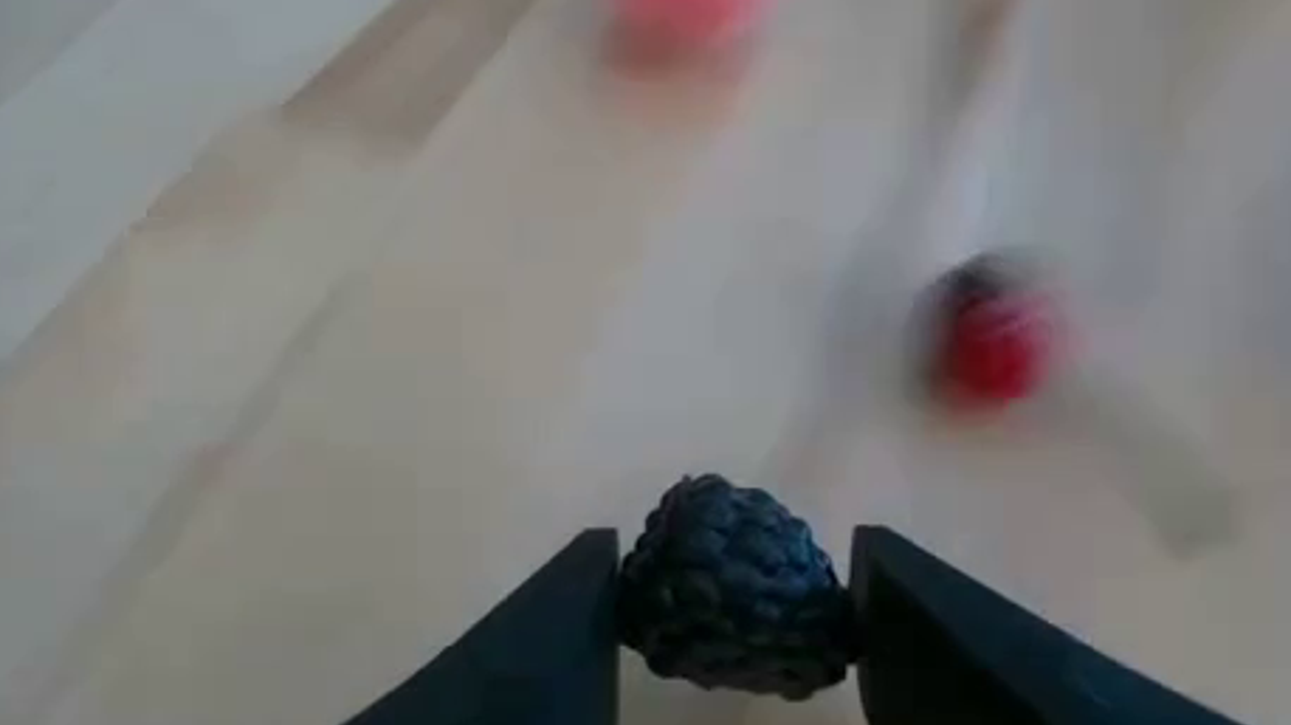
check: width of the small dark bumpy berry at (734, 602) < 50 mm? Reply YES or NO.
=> YES
